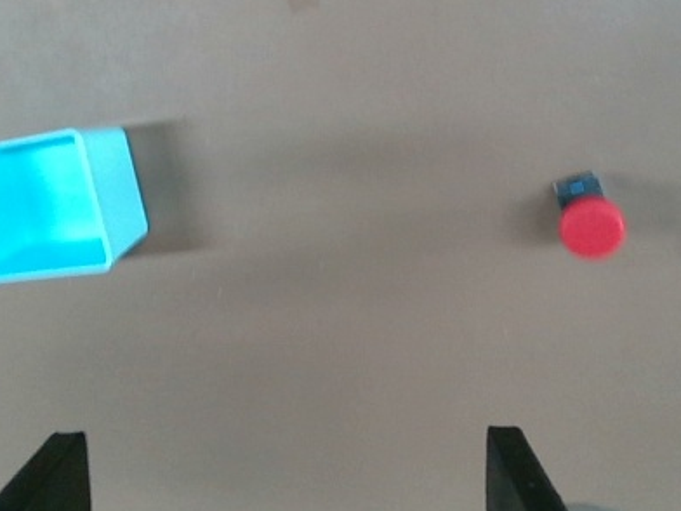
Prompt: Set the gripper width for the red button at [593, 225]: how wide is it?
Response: Just about 0.037 meters.

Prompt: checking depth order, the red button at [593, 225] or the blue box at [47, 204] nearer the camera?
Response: The red button is the nearer one.

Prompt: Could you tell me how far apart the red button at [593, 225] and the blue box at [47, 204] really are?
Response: Around 0.452 meters, point to point.

